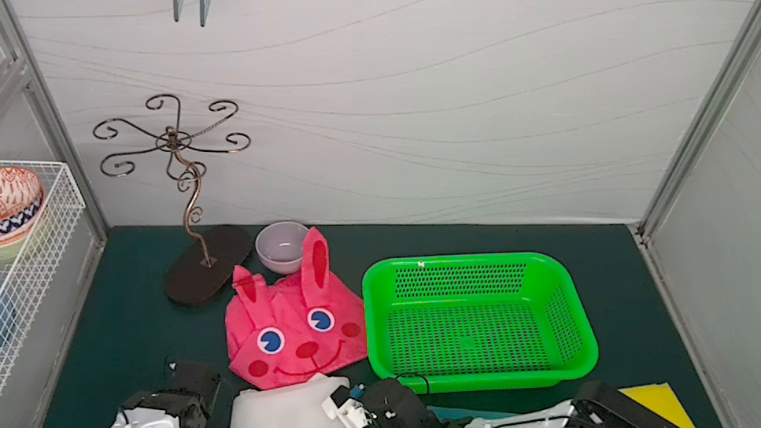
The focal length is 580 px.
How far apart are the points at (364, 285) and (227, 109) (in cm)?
37.9
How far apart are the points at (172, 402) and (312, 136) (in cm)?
62.8
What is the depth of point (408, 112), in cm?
106.7
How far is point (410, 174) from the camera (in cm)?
117.5
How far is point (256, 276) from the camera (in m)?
1.127
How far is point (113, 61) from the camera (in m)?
0.975
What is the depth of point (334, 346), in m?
1.025
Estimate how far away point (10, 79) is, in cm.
89.8
